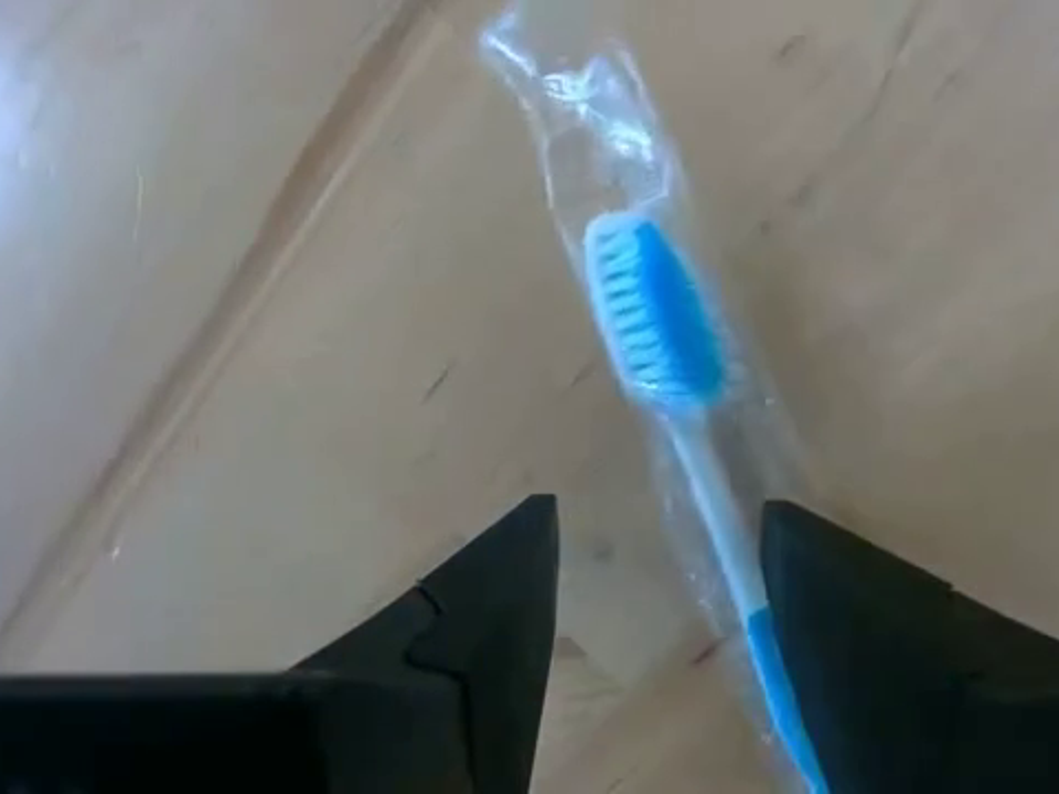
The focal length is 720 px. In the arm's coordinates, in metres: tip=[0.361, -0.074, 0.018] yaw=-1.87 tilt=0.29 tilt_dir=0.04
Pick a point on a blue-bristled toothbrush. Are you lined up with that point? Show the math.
Blue-bristled toothbrush: at (656, 318)
Spot straight below the gripper: (662, 508)
Gap right in the image ≈ -0.001 m
Gap up in the image ≈ 0.032 m
Image right, in the arm's axes = (cos(yaw), sin(yaw)) = (cos(-1.87), sin(-1.87)) = (-0.295, -0.956)
Image up, in the arm's axes = (-sin(yaw), cos(yaw)) = (0.956, -0.295)
Move = gap right × image right + gap up × image up = -0.001 × (-0.295, -0.956) + 0.032 × (0.956, -0.295) = (0.031, -0.008) m
Target = tip + move = (0.361, -0.074) + (0.031, -0.008) = (0.392, -0.082) m
Distance to move = √(0.031² + (-0.008)²) = 0.032 m
Lined up (within 0.02 m)? 0.032 ≥ 0.02, so no
